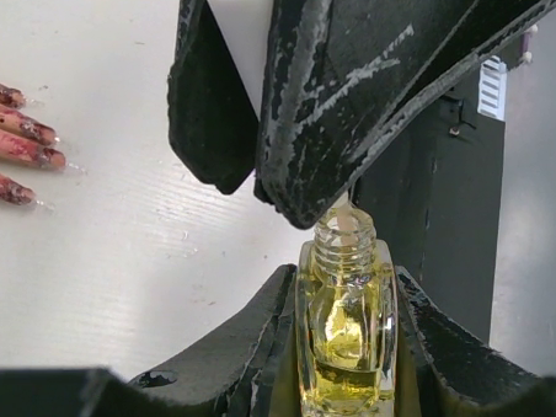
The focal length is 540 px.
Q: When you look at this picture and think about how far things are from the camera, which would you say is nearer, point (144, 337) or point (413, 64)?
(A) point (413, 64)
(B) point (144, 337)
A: A
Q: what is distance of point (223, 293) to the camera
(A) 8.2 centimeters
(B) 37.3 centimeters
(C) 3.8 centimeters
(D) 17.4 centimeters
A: B
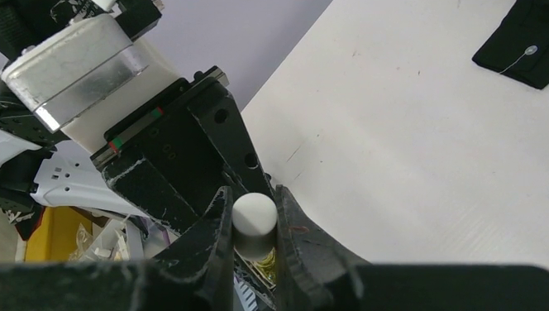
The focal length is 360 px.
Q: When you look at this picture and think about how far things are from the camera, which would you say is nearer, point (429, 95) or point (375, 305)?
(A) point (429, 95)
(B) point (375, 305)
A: B
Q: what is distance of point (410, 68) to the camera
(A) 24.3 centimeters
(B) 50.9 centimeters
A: B
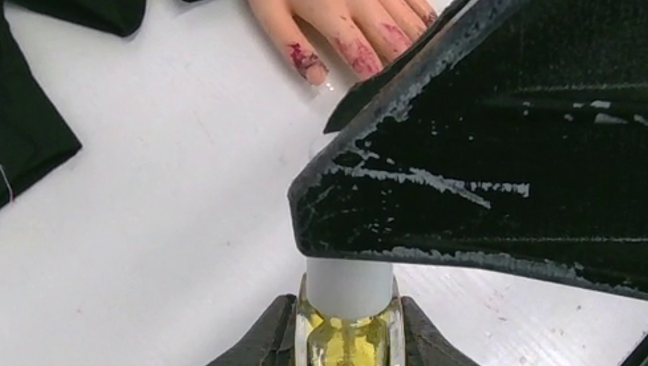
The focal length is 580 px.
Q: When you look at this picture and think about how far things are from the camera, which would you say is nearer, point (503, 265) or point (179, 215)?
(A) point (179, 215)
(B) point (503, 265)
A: B
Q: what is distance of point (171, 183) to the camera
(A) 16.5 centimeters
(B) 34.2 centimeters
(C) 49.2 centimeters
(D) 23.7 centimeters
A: B
